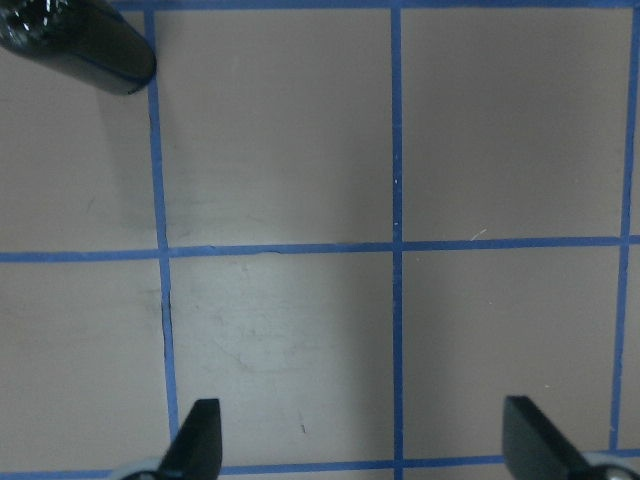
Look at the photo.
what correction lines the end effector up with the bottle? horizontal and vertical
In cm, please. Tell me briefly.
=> Needs 18.0 cm left and 18.0 cm up to point at the bottle.
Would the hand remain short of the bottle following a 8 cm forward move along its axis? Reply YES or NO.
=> YES
